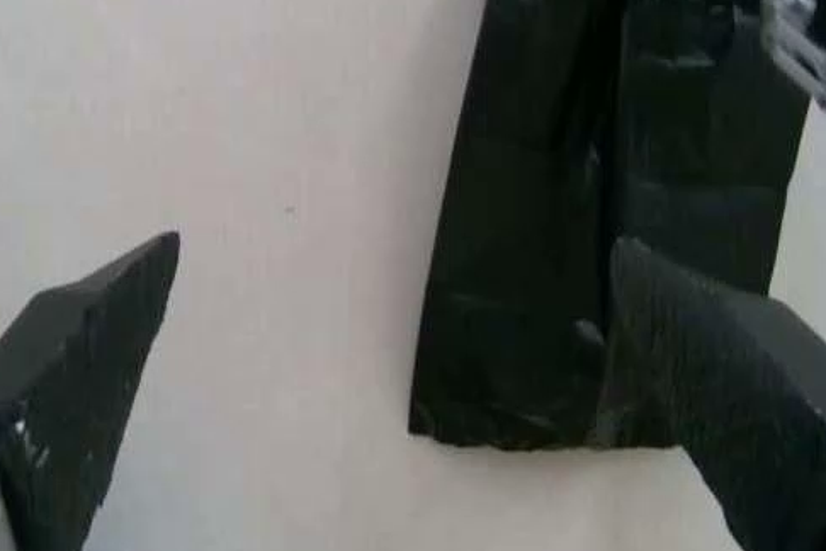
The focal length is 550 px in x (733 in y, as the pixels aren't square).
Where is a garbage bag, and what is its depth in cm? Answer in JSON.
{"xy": [629, 109], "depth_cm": 45.2}
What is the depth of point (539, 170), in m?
0.47
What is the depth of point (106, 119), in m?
0.49
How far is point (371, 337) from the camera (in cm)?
54.6
